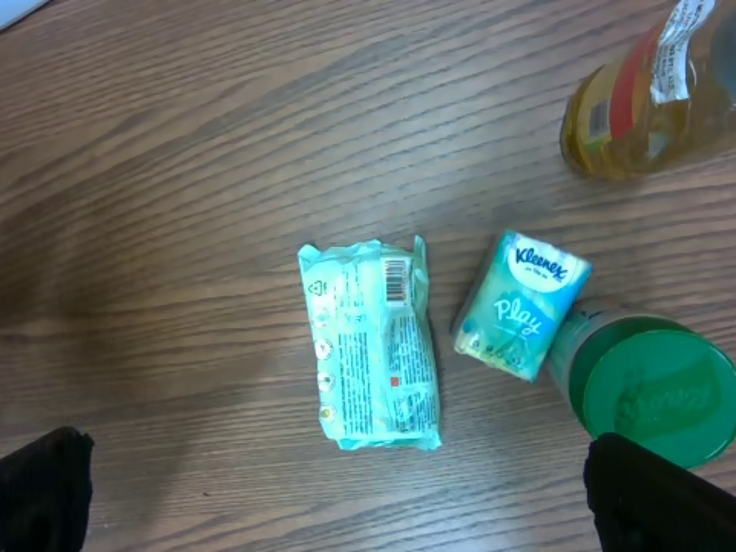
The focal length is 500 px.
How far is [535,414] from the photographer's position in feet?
1.017

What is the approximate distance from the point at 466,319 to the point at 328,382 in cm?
8.9

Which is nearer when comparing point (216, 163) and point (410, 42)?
point (410, 42)

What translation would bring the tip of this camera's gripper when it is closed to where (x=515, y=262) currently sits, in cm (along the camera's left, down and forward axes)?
(-8.4, -4.2, 17.7)

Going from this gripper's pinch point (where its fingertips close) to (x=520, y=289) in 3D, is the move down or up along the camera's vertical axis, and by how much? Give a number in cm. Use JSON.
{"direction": "up", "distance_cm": 2.7}

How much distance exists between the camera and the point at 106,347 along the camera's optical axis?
1.129 feet

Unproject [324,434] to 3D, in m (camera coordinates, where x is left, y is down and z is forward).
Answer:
(0.029, 0.106, 0.330)

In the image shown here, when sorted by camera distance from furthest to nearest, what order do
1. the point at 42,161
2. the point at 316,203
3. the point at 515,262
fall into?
the point at 42,161
the point at 316,203
the point at 515,262

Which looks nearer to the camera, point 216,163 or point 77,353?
point 216,163

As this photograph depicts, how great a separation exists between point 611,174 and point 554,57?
3.01 inches

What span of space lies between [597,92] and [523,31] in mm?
76

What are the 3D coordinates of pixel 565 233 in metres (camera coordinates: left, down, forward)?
(-0.115, -0.025, 0.294)

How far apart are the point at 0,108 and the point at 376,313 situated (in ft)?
0.973

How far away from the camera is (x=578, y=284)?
10.70 inches

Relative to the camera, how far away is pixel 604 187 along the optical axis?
0.288m

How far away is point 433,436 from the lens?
29.4 cm

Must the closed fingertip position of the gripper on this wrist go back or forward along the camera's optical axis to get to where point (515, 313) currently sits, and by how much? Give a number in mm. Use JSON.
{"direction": "forward", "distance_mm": 181}

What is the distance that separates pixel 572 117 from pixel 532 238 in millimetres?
70

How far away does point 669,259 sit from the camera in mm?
288

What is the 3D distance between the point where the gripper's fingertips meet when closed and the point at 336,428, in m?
0.211

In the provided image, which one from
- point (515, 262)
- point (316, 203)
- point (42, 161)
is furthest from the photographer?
point (42, 161)

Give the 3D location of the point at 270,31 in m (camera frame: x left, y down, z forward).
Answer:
(0.060, -0.150, 0.301)

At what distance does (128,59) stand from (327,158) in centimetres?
14.8

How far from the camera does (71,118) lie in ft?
1.069

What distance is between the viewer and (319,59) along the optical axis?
0.300m

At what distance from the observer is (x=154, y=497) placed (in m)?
0.354

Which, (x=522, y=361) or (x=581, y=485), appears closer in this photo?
(x=522, y=361)
